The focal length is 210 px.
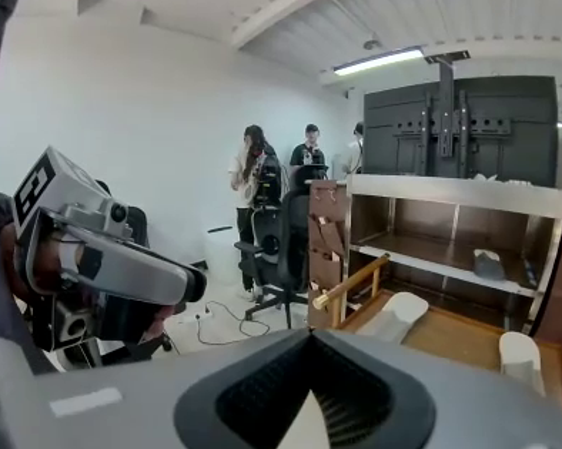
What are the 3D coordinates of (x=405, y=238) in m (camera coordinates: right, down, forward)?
(0.630, 0.075, 0.977)

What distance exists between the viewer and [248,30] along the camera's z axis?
6.839 feet

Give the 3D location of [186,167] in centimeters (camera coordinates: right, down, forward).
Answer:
(-109.9, -64.5, 238.3)

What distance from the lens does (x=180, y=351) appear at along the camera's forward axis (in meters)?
1.33

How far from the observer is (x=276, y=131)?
310.5 cm

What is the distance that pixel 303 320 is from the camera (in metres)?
1.60

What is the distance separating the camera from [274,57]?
2921mm

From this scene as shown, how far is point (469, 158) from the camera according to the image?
2.824 feet

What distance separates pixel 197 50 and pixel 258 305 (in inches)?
117.57

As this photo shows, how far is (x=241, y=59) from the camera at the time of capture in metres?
2.60

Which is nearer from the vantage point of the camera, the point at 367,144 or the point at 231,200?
the point at 367,144

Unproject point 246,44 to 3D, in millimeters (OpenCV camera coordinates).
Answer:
(-580, -2548, 2561)

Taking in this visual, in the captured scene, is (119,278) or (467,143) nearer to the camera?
(119,278)

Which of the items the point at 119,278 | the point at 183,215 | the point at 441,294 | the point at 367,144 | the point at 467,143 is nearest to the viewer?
the point at 119,278

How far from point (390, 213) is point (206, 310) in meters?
1.64

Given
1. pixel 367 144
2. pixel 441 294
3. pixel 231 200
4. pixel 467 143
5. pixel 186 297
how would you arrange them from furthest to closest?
pixel 231 200, pixel 367 144, pixel 441 294, pixel 467 143, pixel 186 297

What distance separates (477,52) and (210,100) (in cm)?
362.5

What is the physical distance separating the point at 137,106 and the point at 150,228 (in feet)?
4.30

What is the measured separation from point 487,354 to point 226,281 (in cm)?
222.5

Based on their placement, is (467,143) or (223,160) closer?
(467,143)

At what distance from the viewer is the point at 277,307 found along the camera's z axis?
5.809 ft

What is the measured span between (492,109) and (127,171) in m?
2.97

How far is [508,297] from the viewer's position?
2.212 feet
